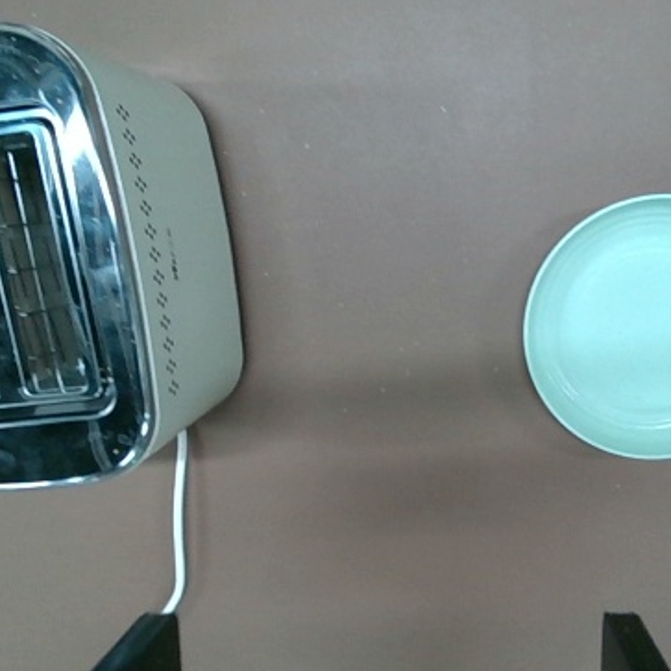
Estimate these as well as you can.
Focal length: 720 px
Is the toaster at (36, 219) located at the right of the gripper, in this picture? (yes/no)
No.
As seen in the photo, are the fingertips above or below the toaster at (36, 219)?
In the photo, the fingertips are below the toaster at (36, 219).
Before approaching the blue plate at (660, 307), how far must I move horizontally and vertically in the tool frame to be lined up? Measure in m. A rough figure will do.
Move 0.18 metres right and 0.07 metres up.
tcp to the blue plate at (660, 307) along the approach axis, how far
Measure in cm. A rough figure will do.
Still 39 centimetres.
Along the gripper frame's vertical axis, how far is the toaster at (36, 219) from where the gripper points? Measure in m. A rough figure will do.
Move 0.12 metres up.
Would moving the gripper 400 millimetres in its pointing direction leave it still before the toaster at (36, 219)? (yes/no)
No.
